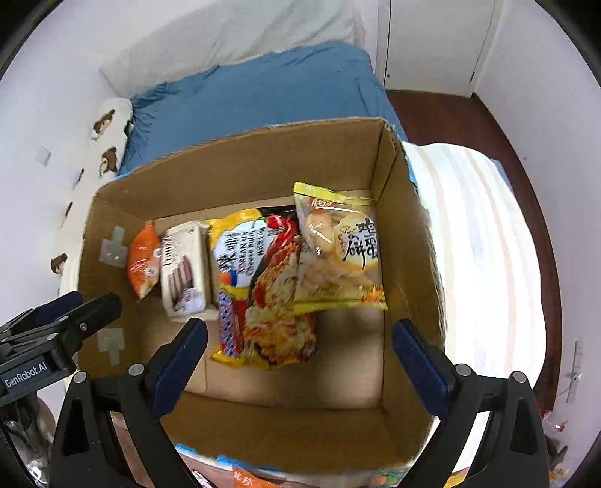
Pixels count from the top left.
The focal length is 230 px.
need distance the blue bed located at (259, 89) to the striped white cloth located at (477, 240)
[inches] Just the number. 47
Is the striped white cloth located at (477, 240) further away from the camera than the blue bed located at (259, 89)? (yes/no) no
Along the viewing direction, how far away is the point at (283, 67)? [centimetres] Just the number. 98
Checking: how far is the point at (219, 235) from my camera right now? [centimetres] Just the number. 26
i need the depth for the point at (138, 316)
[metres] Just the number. 0.29
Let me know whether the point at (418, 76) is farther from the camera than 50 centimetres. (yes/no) yes
